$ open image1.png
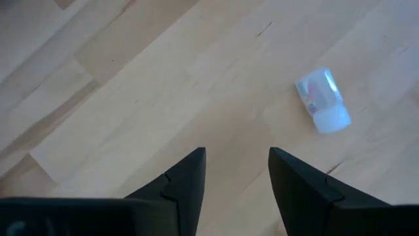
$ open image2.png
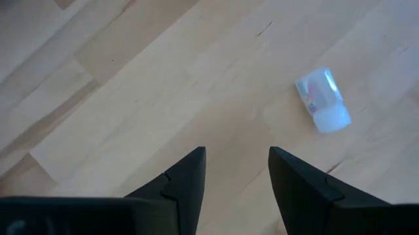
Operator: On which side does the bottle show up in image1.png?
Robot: right
